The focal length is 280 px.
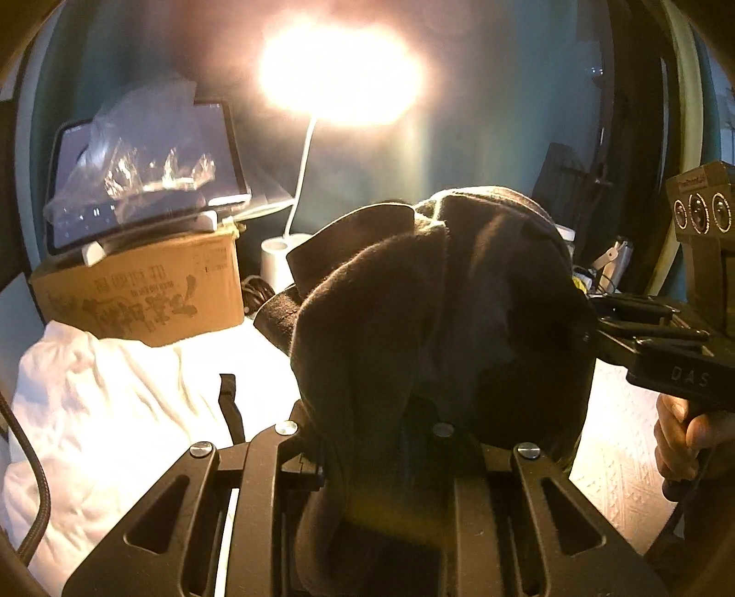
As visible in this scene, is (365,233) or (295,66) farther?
(295,66)

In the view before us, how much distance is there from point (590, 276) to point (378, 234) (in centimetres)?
75.6

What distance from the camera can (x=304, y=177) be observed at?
0.35 meters

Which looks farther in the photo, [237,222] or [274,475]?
[237,222]

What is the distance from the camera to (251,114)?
0.28 meters

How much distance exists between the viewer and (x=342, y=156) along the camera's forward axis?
0.35 metres

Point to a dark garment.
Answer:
(437, 312)

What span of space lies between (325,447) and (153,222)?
27.0cm

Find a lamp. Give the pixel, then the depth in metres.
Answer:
[340, 74], 0.228 metres

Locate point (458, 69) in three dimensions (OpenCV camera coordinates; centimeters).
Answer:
(12.7, -32.1, 27.3)

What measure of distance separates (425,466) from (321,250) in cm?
7.7

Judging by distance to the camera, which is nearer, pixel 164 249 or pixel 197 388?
pixel 197 388

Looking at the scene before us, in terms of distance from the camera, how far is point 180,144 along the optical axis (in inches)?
8.57

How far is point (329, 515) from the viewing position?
0.07 metres

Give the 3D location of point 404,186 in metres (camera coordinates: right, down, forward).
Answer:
(0.060, -0.176, 0.399)

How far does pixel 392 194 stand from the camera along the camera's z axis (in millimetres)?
415

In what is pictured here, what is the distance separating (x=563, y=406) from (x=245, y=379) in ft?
0.88

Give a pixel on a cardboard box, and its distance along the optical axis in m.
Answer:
[152,294], 0.234 m

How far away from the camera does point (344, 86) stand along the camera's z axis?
239 millimetres

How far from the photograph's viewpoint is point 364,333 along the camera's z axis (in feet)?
0.26
